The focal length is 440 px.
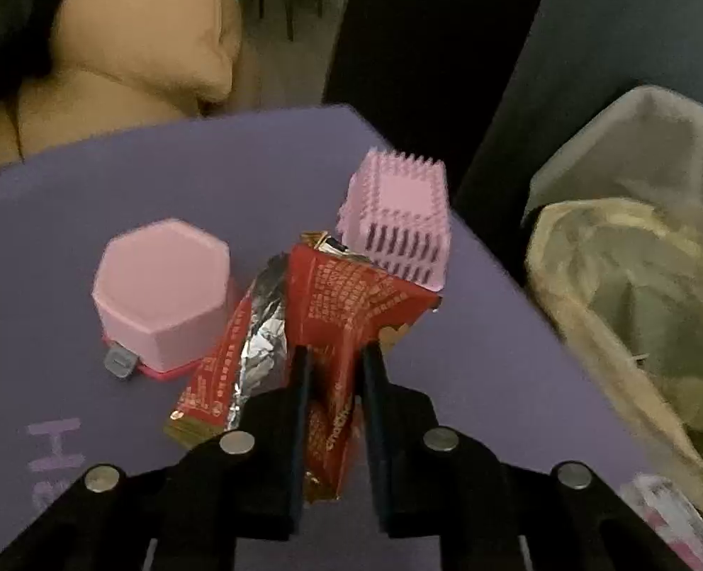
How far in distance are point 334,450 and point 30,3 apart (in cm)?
50.2

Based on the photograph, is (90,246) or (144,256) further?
(90,246)

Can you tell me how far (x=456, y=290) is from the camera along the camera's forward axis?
239 mm

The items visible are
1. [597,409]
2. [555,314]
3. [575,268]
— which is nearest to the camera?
[597,409]

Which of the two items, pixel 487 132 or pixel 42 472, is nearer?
pixel 42 472

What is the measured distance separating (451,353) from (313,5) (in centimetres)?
283.9

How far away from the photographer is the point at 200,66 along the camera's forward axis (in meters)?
0.331

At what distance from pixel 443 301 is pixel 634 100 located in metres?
0.334

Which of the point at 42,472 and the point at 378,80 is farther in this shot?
the point at 378,80

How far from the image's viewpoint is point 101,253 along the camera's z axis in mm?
205

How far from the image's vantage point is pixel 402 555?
0.474ft

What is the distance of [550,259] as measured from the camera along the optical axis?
280 millimetres

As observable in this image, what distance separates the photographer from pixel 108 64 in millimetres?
344

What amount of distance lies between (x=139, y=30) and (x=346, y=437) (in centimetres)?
39.8

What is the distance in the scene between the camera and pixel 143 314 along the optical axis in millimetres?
154

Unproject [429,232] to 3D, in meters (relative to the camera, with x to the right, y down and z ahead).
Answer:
(0.039, -0.027, 0.216)

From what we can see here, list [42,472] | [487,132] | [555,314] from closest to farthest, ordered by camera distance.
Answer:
[42,472] < [555,314] < [487,132]

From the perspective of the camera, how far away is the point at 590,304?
12.22 inches

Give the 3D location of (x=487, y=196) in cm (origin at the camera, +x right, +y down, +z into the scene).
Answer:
(14.5, -9.2, 43.9)

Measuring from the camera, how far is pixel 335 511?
6.00 inches

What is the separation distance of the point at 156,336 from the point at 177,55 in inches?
11.56

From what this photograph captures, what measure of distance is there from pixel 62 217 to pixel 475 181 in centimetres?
36.5

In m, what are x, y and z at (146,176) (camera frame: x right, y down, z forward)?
(-0.130, -0.068, 0.247)
